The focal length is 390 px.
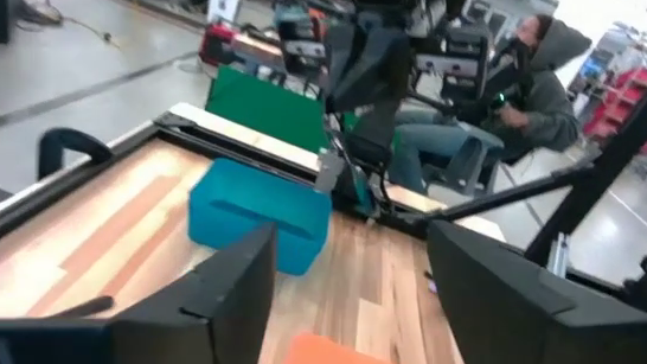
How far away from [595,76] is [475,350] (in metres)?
5.598

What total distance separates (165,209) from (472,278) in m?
0.525

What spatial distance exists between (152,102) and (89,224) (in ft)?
8.664

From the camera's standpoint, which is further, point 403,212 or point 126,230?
point 403,212

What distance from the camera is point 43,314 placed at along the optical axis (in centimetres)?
35.7

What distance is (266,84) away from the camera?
64.17 inches

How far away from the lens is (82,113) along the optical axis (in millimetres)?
2383

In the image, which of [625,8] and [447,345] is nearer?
[447,345]

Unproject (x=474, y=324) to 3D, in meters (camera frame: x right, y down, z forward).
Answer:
(0.032, 0.030, 0.082)

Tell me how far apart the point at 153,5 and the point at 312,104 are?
456.3 cm

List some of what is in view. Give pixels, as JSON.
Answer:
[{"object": "seated person", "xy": [520, 88]}]

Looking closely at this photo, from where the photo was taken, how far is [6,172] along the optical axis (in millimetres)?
1743

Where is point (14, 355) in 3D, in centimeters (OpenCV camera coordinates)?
(-2.9, 1.6, 3.5)

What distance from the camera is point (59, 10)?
12.488ft

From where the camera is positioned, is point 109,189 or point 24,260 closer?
point 24,260

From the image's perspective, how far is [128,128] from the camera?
2421 millimetres

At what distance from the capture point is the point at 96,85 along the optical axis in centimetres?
274.4

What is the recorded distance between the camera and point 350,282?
547 mm
